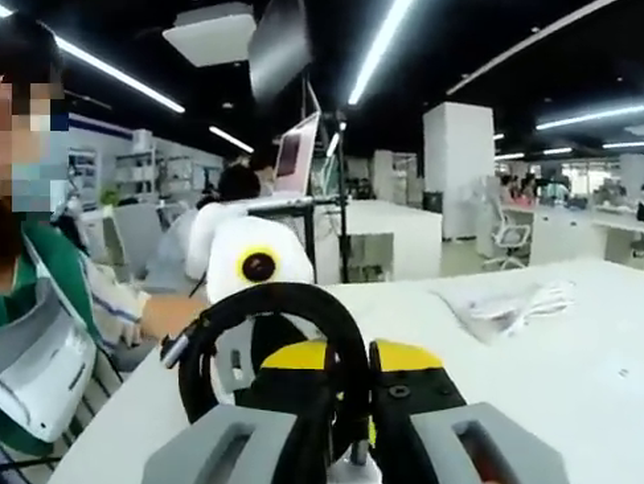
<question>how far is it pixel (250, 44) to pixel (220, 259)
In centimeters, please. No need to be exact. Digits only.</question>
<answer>117</answer>
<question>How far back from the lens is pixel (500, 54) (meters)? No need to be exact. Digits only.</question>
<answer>2.33</answer>
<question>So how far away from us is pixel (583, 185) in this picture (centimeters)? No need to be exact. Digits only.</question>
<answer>317</answer>
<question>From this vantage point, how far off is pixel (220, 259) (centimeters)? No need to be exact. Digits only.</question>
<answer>18</answer>
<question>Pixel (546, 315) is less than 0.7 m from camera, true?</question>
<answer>Yes.</answer>
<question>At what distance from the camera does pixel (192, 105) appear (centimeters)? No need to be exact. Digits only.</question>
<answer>430</answer>
